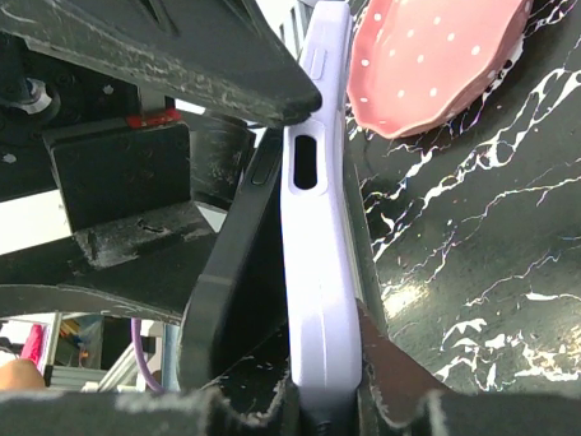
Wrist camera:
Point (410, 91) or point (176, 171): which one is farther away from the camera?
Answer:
point (410, 91)
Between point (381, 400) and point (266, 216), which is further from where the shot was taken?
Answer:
point (266, 216)
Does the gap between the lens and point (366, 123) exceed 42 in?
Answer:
no
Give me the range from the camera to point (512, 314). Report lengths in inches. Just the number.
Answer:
11.1
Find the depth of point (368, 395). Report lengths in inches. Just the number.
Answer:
2.9
